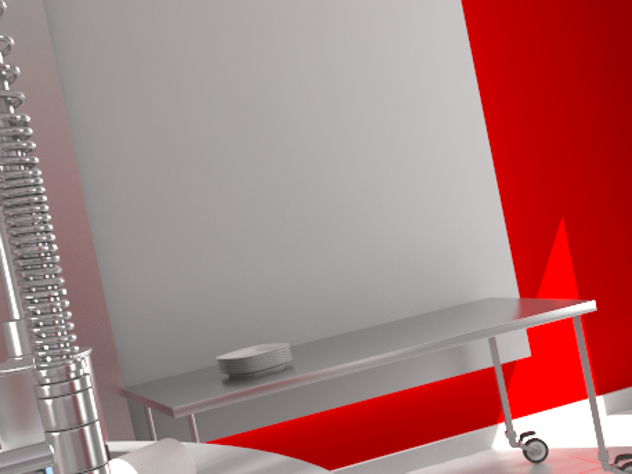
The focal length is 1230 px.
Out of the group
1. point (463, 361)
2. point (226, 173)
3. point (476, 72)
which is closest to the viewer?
point (226, 173)

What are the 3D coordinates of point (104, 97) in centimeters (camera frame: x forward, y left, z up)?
(450, 78, 52)

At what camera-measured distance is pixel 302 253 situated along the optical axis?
477 centimetres

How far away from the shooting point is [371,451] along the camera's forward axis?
518 centimetres

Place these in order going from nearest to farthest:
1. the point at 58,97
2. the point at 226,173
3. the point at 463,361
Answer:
the point at 58,97 → the point at 226,173 → the point at 463,361

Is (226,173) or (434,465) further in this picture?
(434,465)

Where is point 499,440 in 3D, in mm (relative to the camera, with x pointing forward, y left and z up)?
(5384, -788, -879)

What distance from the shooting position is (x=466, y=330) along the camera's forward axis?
4.21 meters

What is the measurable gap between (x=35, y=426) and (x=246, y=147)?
2834mm

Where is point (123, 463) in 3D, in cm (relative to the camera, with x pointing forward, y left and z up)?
(157, 25, -29)

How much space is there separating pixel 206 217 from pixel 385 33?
1048mm

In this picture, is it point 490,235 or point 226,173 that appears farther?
point 490,235

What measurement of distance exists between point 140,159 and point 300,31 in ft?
2.70

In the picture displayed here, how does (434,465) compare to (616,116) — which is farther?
(616,116)

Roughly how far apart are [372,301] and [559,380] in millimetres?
1130

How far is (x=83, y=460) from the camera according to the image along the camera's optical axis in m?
0.86

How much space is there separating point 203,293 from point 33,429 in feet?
8.76

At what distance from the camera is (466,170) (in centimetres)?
505

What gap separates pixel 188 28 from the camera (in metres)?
4.64

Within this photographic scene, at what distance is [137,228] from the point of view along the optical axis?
179 inches

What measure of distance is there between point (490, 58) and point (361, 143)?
2.96ft

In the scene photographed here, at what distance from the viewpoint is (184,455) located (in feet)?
5.33

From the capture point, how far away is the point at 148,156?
4560 millimetres
